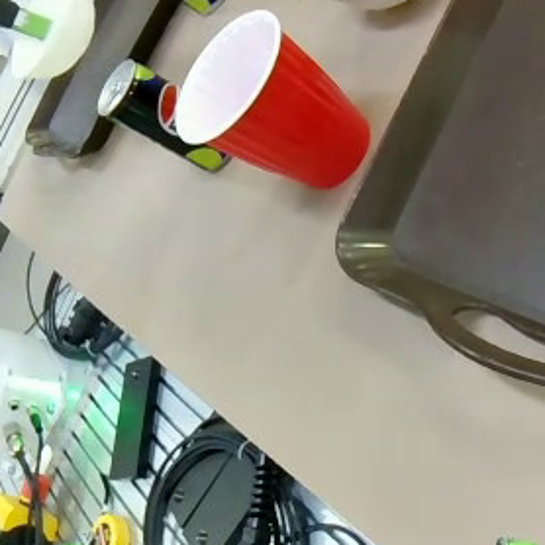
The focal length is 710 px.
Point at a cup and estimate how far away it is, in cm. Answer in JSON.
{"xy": [259, 99], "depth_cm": 39.6}
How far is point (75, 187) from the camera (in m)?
0.843
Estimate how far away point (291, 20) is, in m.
0.593
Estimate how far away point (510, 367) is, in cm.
30.6
